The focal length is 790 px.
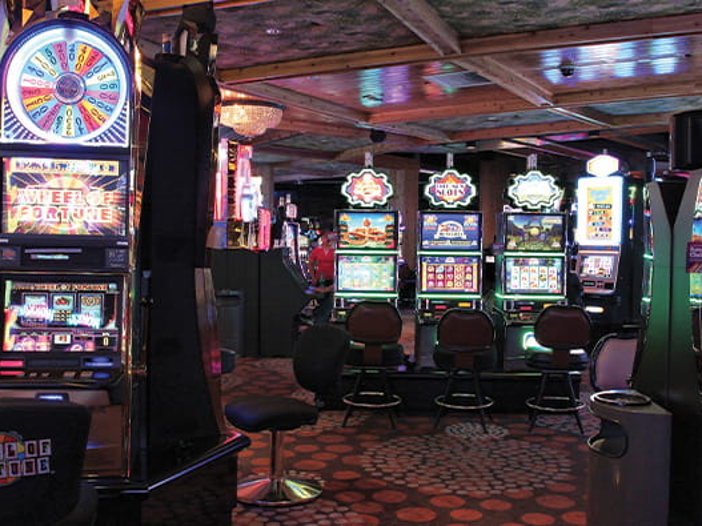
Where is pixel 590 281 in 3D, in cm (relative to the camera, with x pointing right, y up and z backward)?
(294, -23, -954)

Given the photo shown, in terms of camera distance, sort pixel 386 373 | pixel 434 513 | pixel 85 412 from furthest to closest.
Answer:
pixel 386 373 → pixel 434 513 → pixel 85 412

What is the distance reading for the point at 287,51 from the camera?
631 centimetres

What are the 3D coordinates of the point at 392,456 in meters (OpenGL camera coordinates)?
(0.27, -1.27, -5.14)

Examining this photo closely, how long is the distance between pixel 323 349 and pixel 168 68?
6.14ft

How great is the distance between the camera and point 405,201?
16.4 m

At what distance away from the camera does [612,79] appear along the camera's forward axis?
297 inches

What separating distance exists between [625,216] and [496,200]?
22.8ft

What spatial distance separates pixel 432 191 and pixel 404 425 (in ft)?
9.61

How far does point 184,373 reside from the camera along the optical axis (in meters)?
3.54

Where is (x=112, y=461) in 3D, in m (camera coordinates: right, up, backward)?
(-0.96, -0.80, -3.19)

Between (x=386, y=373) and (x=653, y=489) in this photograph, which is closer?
(x=653, y=489)

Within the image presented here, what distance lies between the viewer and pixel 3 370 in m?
3.08

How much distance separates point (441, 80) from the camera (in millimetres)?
7539

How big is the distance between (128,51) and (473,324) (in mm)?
3715

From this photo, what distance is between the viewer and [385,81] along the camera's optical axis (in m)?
7.62

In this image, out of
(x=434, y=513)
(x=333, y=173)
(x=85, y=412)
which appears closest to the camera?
(x=85, y=412)

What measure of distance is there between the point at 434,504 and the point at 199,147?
87.5 inches

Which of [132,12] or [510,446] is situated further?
[510,446]

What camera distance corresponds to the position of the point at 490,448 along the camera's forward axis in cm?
537

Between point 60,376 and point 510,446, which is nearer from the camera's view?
point 60,376

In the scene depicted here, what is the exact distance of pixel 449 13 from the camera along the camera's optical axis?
209 inches

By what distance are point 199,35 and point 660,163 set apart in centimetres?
963
